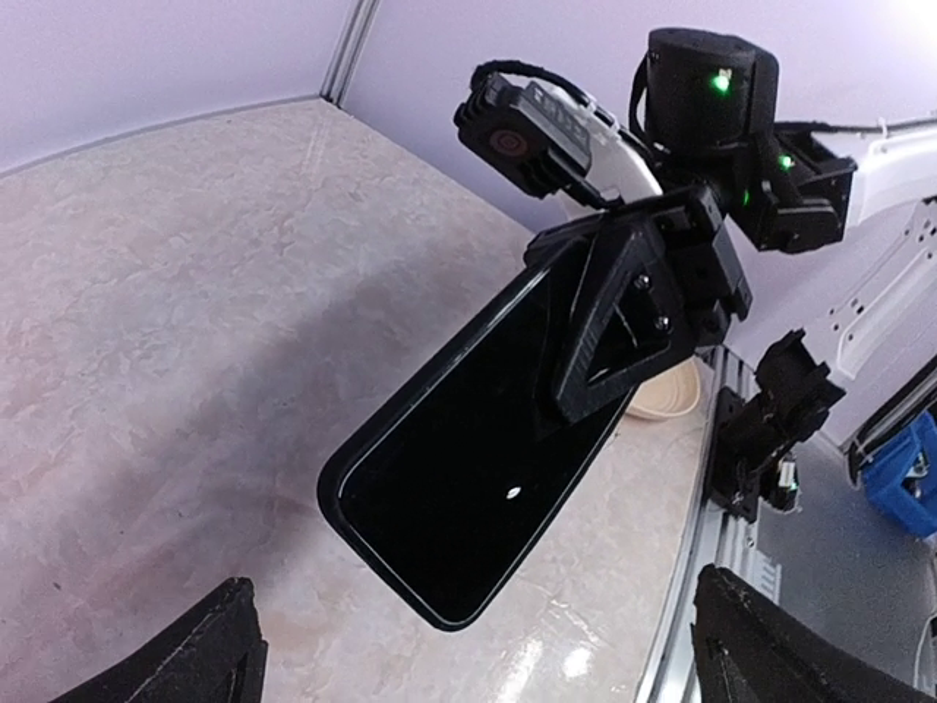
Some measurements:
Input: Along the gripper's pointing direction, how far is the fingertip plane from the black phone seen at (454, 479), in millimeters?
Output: 61 millimeters
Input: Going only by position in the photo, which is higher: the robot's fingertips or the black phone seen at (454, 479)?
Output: the black phone seen at (454, 479)
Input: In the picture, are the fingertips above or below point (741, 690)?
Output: above
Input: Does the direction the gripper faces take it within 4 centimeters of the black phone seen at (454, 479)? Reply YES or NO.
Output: YES
